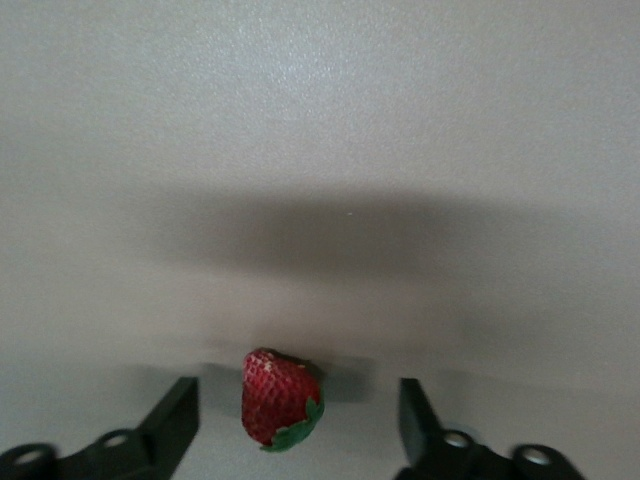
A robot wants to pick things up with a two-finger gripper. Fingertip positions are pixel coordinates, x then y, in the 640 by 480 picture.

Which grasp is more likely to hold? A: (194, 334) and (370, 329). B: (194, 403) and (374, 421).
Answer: B

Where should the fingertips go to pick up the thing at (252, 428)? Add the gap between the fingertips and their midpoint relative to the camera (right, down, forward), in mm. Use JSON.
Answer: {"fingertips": [[216, 375], [353, 399]], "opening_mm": 55, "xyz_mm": [-15, 57, 154]}

